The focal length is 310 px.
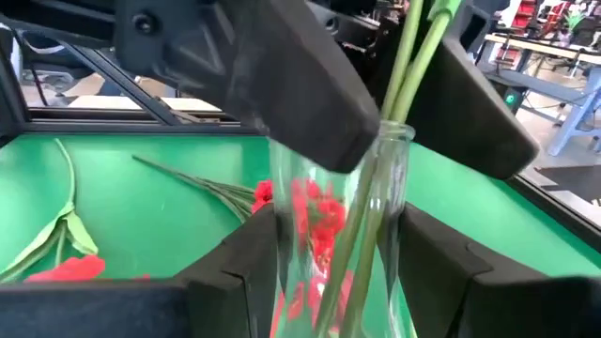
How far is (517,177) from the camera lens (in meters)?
0.455

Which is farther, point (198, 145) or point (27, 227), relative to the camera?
point (198, 145)

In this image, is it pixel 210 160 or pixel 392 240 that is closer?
pixel 392 240

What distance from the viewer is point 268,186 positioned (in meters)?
0.309

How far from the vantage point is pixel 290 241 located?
9.3cm

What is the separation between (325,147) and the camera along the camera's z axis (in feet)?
0.208

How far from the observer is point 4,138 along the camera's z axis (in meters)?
0.430

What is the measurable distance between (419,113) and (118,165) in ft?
1.318

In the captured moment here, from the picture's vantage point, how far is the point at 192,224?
0.317m

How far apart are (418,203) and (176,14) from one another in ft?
1.229

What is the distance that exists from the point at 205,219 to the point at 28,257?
14.4 cm

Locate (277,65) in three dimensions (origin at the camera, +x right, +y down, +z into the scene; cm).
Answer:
(-0.5, -2.3, 6.7)

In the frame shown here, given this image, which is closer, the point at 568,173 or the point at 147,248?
the point at 147,248

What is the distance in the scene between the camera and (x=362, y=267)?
0.090 meters

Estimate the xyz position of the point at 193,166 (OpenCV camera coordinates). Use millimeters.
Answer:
(-146, -5, 414)

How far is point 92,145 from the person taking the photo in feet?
1.424

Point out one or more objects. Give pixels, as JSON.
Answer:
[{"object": "glass vase", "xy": [343, 234]}]

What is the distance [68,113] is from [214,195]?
32.4 centimetres
